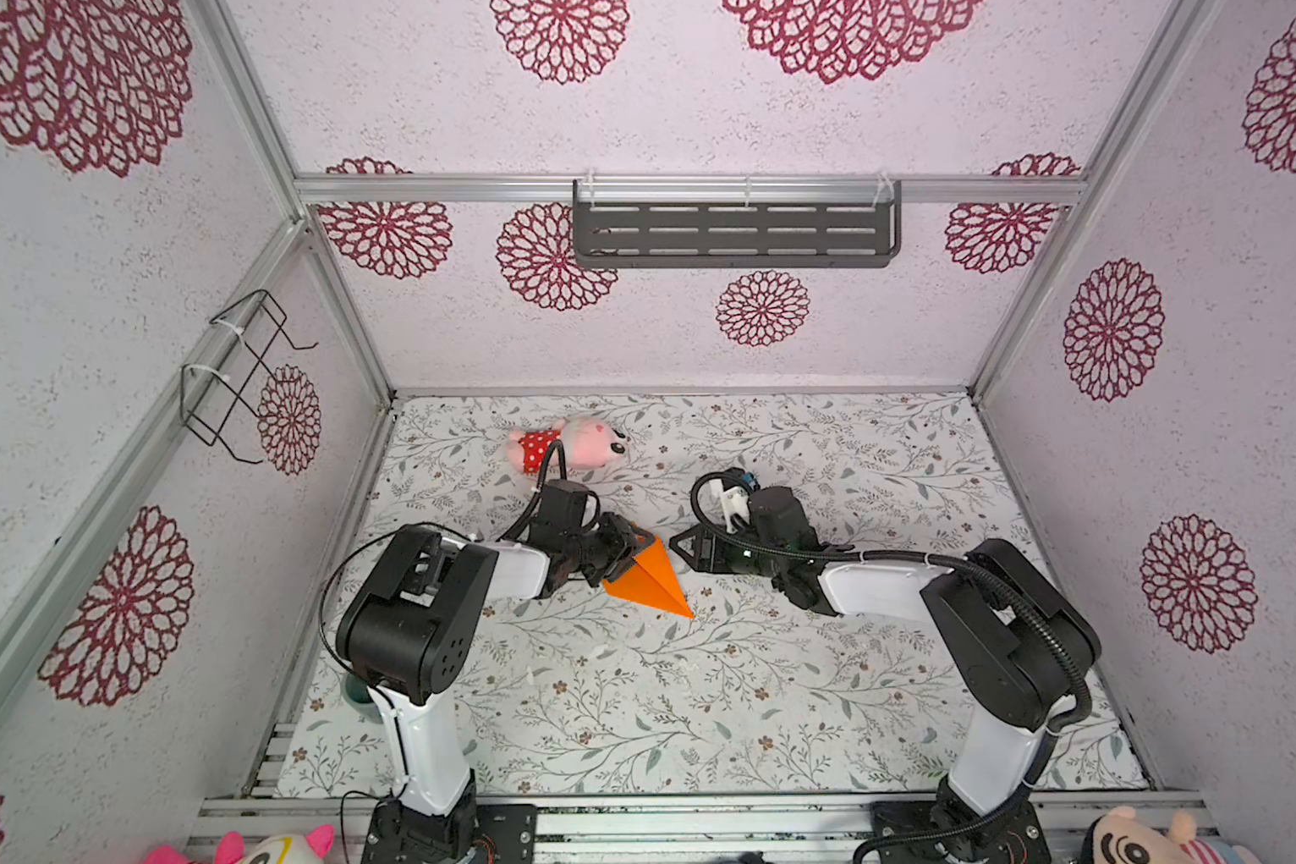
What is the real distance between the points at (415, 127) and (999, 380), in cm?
111.5
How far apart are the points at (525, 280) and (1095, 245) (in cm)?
91.2
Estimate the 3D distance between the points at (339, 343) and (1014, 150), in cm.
114.3
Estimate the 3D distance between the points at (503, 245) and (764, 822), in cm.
92.8
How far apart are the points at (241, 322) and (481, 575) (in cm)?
53.4
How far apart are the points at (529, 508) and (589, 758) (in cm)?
33.5
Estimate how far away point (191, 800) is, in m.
0.77
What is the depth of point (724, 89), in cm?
85.9
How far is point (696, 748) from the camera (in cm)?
82.5
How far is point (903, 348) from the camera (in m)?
1.22
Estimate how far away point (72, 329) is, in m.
0.60
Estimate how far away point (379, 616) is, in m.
0.52
